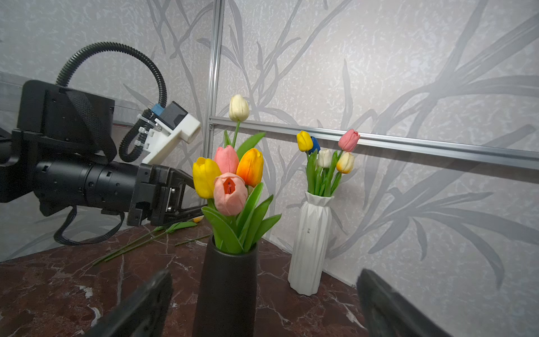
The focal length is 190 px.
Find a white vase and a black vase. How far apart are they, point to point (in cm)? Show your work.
White vase: pixel (315, 216), depth ~ 44.7 cm
Black vase: pixel (225, 311), depth ~ 24.3 cm
Offset across the image ~ 18.4 cm
Depth offset = 44.7 - 24.3 = 20.4 cm
Straight-line distance = sqrt(offset across the image**2 + depth offset**2) = sqrt(18.4**2 + 20.4**2) = 27.5 cm
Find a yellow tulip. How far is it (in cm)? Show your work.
Pixel: (206, 171)
Opposite edges: (198, 194), (210, 159)
Size in pixels = sqrt((210 - 198)**2 + (194 - 159)**2) = 37 px
Actual size ~ 4.0 cm
Depth = focal length * actual size / size in pixels = 190 * 4.0 / 37 = 20.5 cm
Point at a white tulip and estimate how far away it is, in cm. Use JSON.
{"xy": [324, 155], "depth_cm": 45.1}
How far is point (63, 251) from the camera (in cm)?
50.0
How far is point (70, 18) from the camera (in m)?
0.509
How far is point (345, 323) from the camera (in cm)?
41.8
